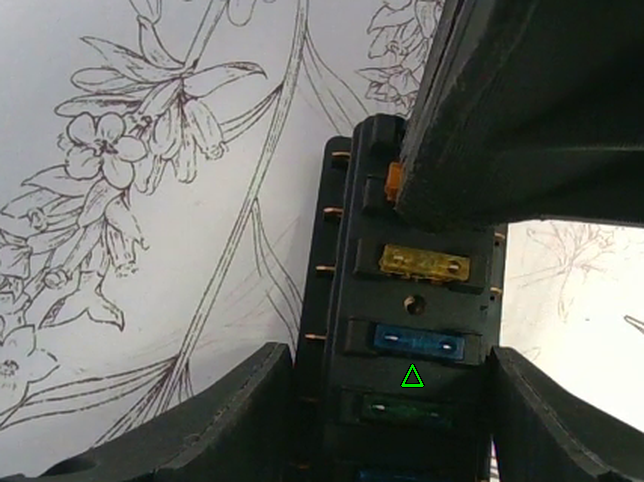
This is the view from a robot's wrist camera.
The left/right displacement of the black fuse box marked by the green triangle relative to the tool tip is 1 centimeter to the right.
